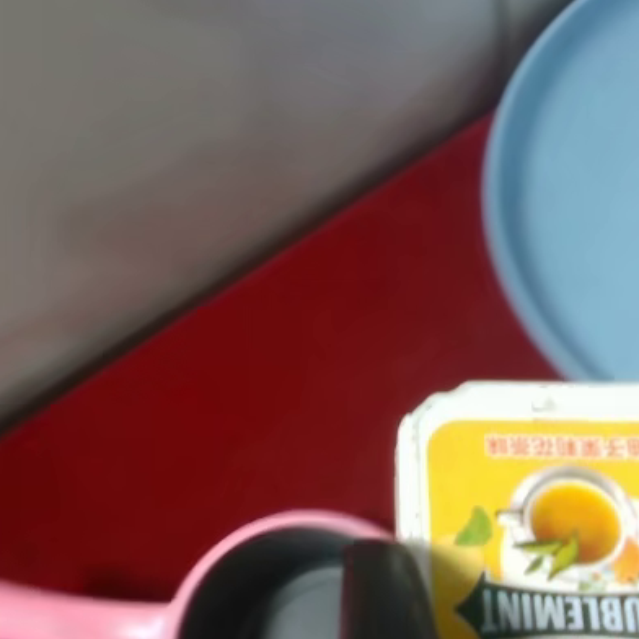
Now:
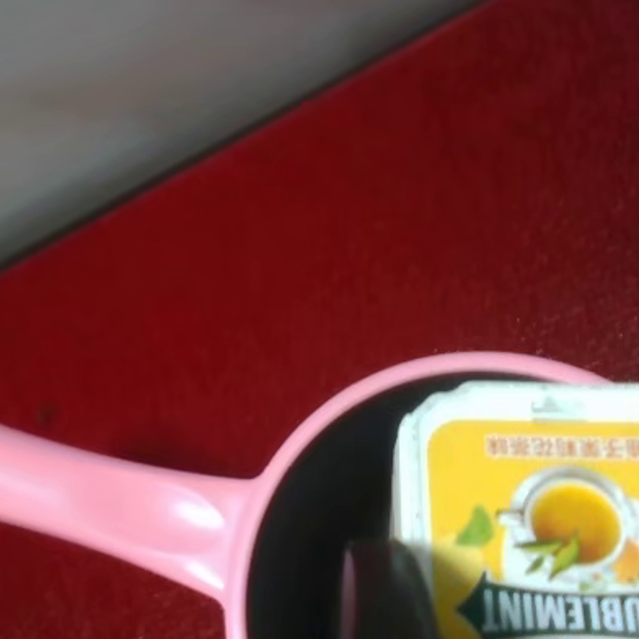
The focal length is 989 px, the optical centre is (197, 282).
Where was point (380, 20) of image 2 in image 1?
[216, 233]
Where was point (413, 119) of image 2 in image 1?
[244, 302]
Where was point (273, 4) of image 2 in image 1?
[139, 239]
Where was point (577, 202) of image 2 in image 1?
[353, 357]
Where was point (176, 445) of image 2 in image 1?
[103, 551]
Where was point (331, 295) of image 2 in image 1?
[200, 433]
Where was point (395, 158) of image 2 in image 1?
[235, 331]
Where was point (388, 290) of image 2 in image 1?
[237, 426]
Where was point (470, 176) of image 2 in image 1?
[284, 342]
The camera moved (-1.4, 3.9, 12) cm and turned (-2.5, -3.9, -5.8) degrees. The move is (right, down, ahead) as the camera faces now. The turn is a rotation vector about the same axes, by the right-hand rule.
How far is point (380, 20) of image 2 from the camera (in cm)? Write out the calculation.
Same point in image 1: (216, 233)
Lens distortion: small
With the camera's turn undone = (216, 233) rotated by (2.5, 3.9, 5.8) degrees = (291, 195)
Disparity in y = 195 − 20 = 175 px
Pixels from centre = 195 − 282 = -87 px
Depth = (focal length × move down − pixels from centre × move ahead) / disparity = (989 × 3.9 − (-87) × 12) / 175 = (3857.1 − (-1044)) / 175 = 4901.1 / 175 = 28.0 cm
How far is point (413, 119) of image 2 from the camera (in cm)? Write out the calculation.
Same point in image 1: (244, 302)
Lens distortion: small
With the camera's turn undone = (244, 302) rotated by (2.5, 3.9, 5.8) degrees = (312, 267)
Disparity in y = 267 − 119 = 148 px
Pixels from centre = 267 − 282 = -15 px
Depth = (focal length × move down − pixels from centre × move ahead) / disparity = (989 × 3.9 − (-15) × 12) / 148 = (3857.1 − (-180)) / 148 = 4037.1 / 148 = 27.3 cm
